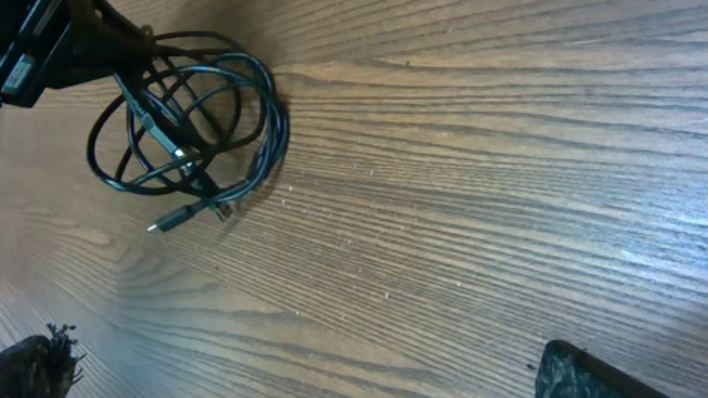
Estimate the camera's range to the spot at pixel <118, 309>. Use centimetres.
44.7cm
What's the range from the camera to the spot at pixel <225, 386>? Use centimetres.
34.3cm
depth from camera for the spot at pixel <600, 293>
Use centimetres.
20.8cm
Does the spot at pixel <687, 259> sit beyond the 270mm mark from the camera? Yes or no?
No
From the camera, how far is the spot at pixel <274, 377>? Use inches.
12.4in
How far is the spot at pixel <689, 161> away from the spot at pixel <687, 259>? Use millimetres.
37mm
